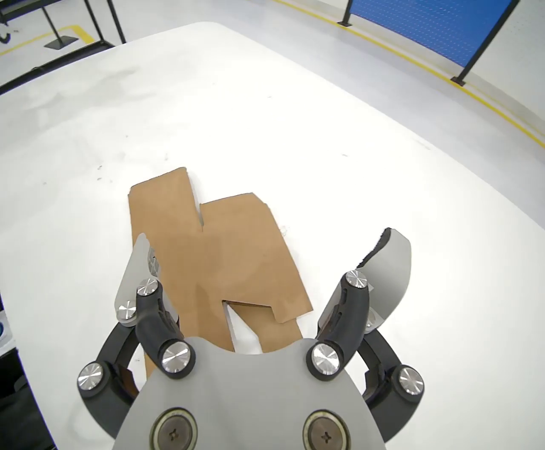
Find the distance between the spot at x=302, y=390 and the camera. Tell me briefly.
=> Somewhere near 2.1 inches.
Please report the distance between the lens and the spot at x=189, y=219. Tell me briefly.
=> Close to 9.6 inches.
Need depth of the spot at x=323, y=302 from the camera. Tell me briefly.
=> It's roughly 8.2 inches from the lens.
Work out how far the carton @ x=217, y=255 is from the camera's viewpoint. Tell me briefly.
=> Its depth is about 8.9 inches.
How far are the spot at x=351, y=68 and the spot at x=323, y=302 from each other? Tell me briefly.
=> I'd say 82.8 inches.
